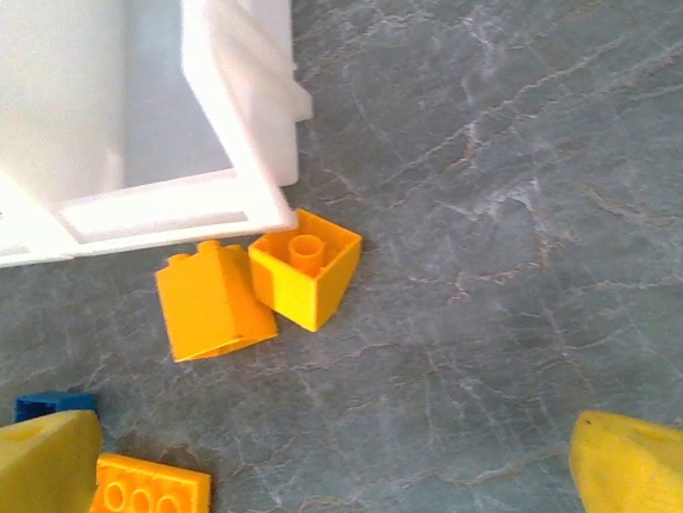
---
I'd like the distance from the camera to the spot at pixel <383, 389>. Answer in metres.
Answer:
0.184 m
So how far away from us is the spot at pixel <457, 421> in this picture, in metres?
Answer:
0.172 m
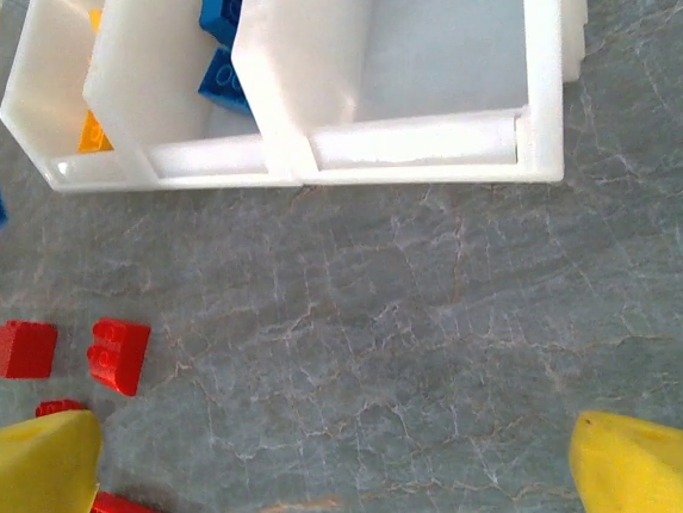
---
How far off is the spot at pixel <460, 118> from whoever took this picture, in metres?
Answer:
0.177 m
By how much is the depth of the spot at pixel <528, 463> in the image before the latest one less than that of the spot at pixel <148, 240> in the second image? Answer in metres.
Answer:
0.174 m
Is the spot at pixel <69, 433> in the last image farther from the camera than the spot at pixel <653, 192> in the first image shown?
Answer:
no
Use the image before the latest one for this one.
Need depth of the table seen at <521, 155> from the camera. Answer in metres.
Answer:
0.173 m
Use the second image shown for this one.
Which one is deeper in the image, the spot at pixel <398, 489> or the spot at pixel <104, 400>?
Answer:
the spot at pixel <104, 400>
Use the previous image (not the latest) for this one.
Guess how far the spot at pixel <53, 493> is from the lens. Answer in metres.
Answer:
0.078 m
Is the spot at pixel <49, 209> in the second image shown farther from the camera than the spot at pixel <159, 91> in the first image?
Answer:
yes
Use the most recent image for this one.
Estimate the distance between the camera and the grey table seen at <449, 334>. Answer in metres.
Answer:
0.209 m
